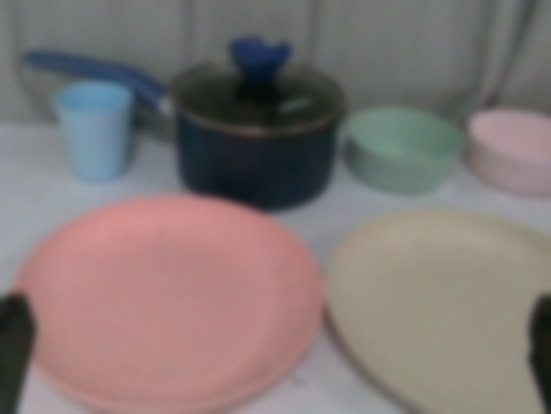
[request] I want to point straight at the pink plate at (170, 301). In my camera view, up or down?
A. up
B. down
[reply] B
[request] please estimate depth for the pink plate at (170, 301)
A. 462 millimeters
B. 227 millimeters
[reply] A
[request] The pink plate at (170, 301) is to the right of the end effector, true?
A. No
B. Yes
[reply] A
